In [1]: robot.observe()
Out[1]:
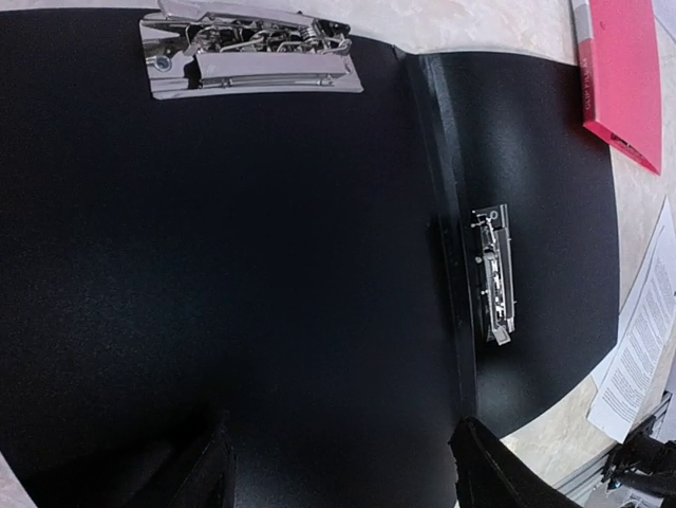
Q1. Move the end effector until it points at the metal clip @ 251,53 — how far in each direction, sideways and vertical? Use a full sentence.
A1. The in-plane displacement between the gripper axis and the metal clip @ 251,53 amounts to 0.042 m to the left and 0.104 m up.

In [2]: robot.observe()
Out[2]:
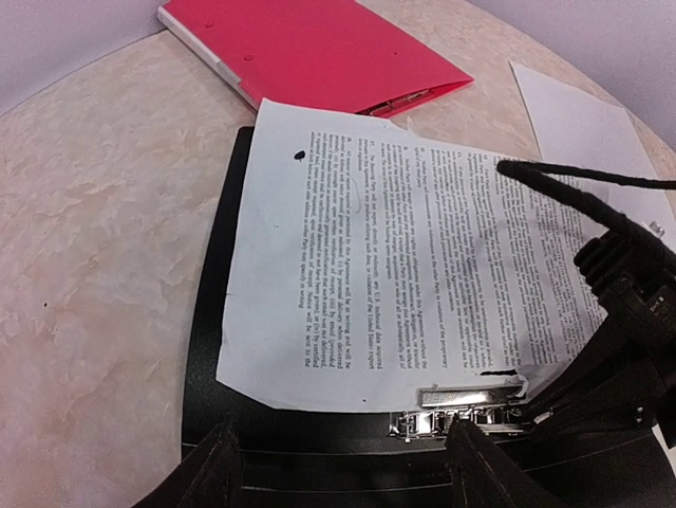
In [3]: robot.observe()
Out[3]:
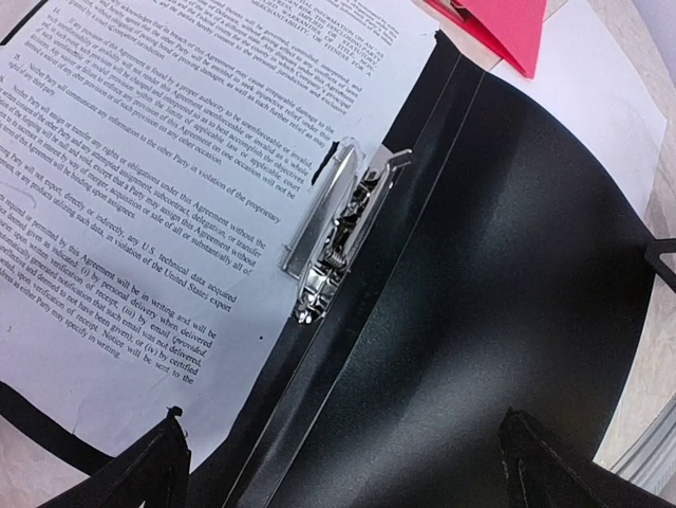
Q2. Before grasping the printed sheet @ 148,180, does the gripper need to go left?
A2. yes

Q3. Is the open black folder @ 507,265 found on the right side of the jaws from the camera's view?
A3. yes

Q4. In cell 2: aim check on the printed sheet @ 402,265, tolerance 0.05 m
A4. yes

